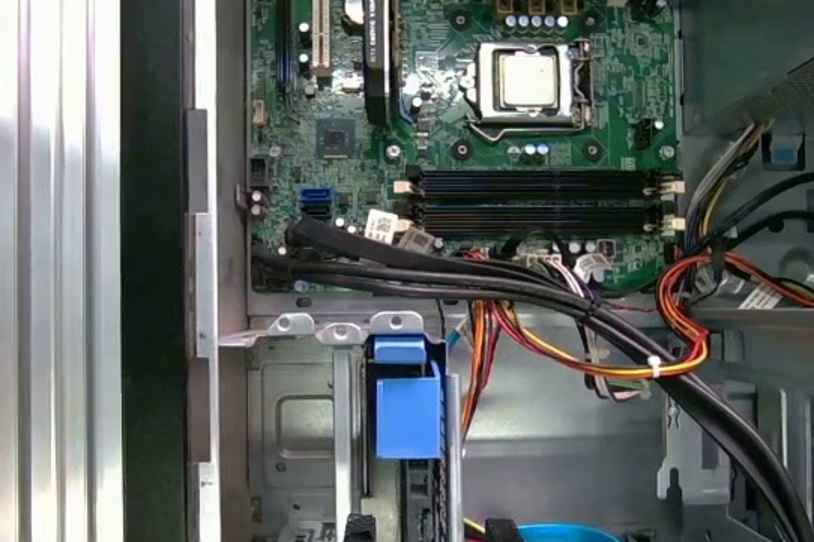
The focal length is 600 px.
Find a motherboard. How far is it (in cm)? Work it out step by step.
Location: (460, 95)
Opposite edges: (250, 114), (675, 114)
Size in the image = 675 - 250 = 425 px
True size: about 24.4 cm
Depth = focal length * true size / size in the image = 600 * 24.4 / 425 = 34.4 cm
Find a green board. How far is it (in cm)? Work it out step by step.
Location: (443, 23)
Opposite edges: (250, 92), (675, 92)
Size in the image = 675 - 250 = 425 px
True size: about 24.5 cm
Depth = focal length * true size / size in the image = 600 * 24.5 / 425 = 34.6 cm
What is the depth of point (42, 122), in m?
0.345
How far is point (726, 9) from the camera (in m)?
0.307
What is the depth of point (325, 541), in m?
0.318
